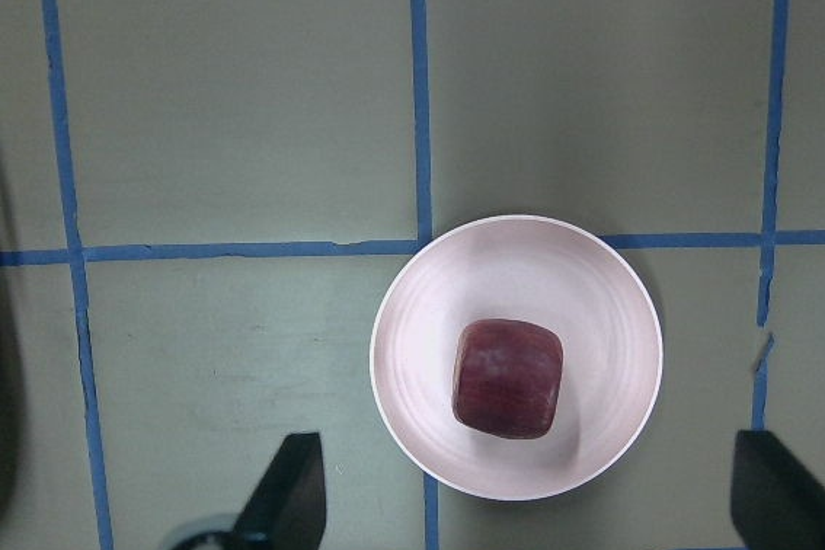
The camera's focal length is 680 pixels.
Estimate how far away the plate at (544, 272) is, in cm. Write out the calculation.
Physical size: about 19.4 cm
Edge pixels: (370, 357), (662, 357)
Apparent size = 662 - 370 = 292 px
Distance from the camera = focal length * physical size / apparent size = 680 * 19.4 / 292 = 45.2 cm
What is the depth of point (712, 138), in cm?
45.8
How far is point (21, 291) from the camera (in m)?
0.46
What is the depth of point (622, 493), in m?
0.50
